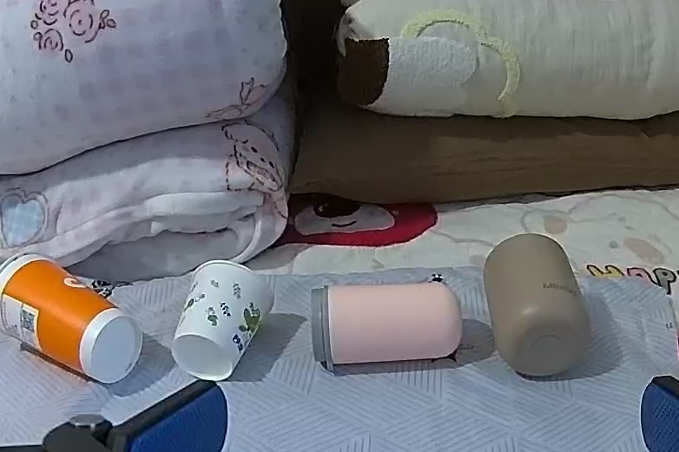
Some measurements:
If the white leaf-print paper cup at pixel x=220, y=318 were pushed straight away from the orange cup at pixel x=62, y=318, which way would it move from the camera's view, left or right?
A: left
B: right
B
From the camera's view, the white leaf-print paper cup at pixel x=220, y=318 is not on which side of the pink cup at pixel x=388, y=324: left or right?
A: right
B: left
A
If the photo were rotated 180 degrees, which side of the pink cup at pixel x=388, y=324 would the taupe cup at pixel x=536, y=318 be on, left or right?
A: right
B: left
B
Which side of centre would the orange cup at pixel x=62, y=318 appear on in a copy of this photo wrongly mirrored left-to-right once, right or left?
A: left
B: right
B
